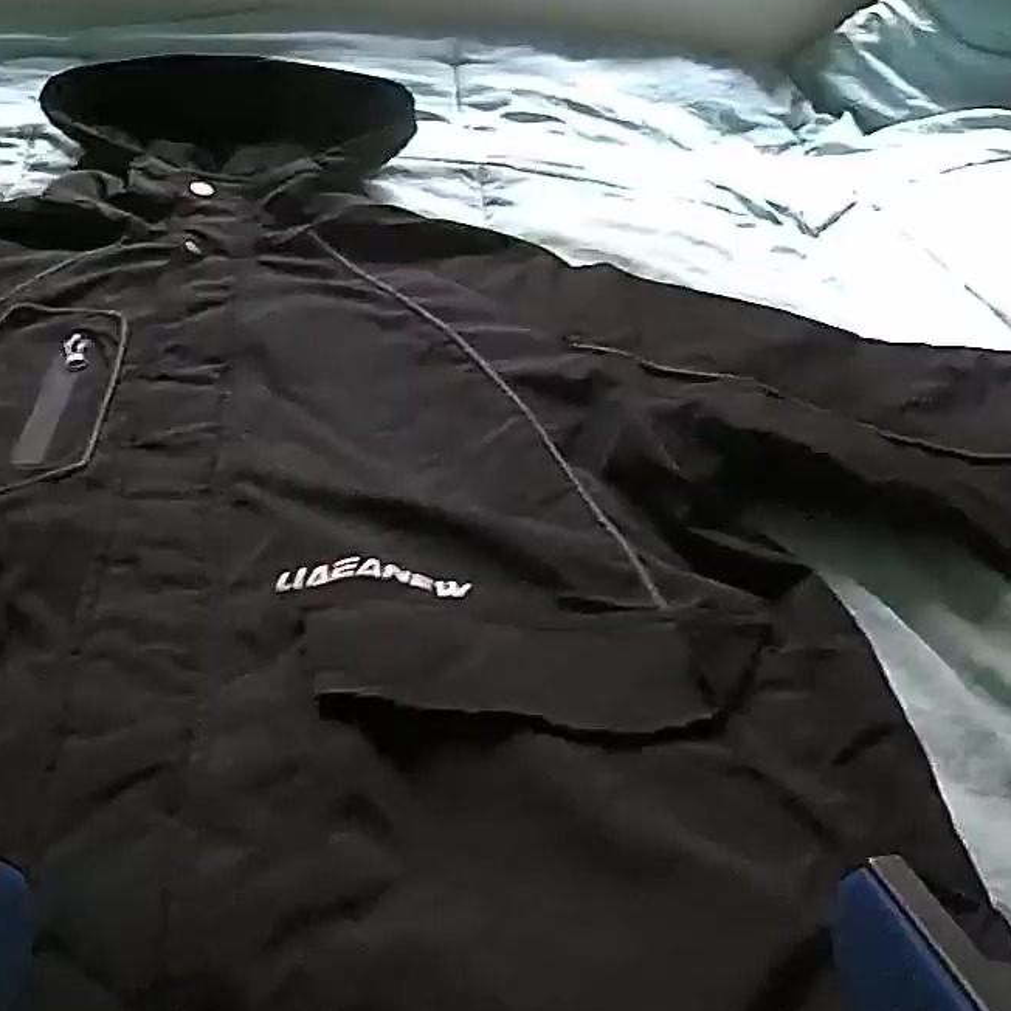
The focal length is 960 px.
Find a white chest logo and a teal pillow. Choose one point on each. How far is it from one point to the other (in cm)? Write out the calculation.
White chest logo: pixel (352, 565), depth ≈ 35.5 cm
Teal pillow: pixel (990, 25), depth ≈ 74.2 cm
Difference across the image ≈ 82.7 cm
Depth difference = 74.2 - 35.5 = 38.7 cm
Total distance = √(difference across the image² + depth difference²) = √(82.7² + 38.7²) = 91.3 cm
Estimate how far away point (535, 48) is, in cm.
88.7
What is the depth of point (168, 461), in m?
0.40
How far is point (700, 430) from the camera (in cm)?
43.4
